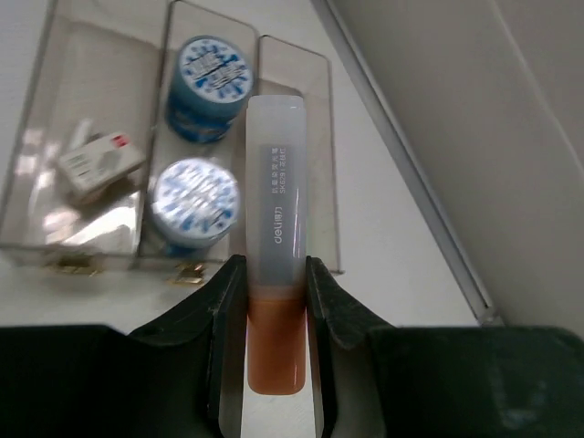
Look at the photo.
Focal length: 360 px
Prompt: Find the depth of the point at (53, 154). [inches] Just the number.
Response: 11.1

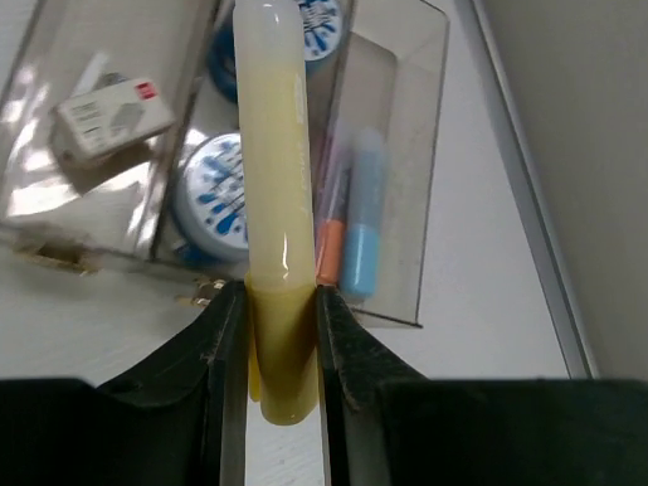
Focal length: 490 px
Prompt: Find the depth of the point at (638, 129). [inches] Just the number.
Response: 16.3

